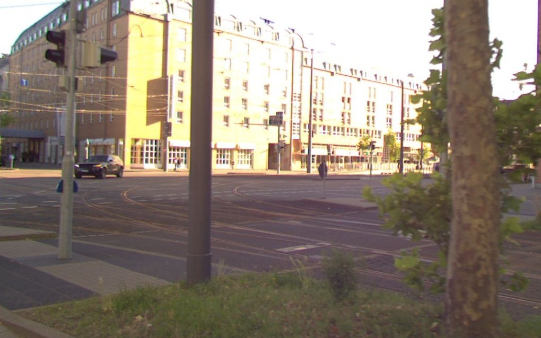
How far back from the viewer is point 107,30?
74199mm

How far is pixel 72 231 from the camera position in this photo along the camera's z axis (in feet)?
37.5

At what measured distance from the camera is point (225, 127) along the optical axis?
79.0m

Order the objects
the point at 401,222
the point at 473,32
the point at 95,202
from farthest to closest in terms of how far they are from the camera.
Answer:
1. the point at 95,202
2. the point at 401,222
3. the point at 473,32

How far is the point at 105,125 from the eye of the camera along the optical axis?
7432 centimetres

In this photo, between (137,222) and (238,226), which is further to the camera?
(137,222)

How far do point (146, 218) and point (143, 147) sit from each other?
70.9m

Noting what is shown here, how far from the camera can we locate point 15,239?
389 inches

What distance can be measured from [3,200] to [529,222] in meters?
16.9

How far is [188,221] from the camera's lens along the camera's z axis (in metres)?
13.0

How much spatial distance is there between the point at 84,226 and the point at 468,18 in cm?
1095

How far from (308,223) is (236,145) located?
67912mm

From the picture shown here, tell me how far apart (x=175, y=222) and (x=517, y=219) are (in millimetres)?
8769

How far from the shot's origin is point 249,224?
12.7 m

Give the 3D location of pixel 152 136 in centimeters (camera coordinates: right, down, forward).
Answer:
(-1506, -421, 7139)

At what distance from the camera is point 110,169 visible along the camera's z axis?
39837 millimetres

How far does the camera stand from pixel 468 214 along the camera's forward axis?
47.8 ft

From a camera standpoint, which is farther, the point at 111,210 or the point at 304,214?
the point at 111,210

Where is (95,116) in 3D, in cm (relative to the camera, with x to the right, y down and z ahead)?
(-2412, -731, 7761)

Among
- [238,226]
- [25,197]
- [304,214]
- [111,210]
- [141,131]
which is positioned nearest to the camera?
[238,226]

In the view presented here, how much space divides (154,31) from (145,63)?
448cm

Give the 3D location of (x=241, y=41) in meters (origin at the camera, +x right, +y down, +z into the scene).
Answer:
(-4.22, -18.78, 80.50)
